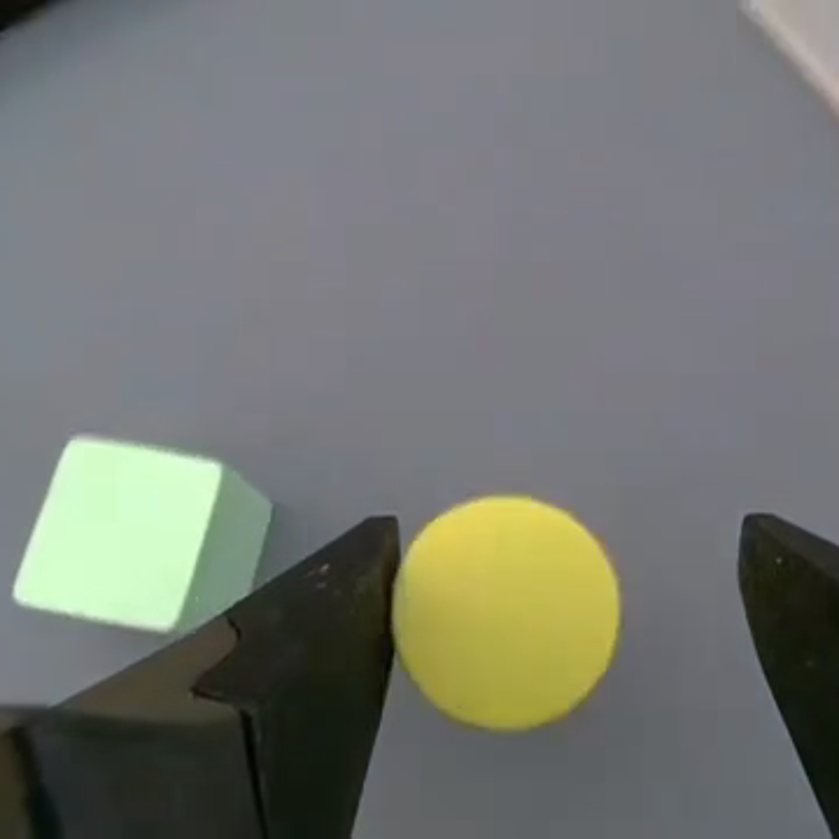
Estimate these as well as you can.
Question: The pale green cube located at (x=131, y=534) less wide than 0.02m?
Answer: no

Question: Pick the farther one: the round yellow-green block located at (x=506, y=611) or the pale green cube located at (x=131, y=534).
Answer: pale green cube

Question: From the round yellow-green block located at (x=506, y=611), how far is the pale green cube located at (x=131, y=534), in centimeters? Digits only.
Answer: 7.6

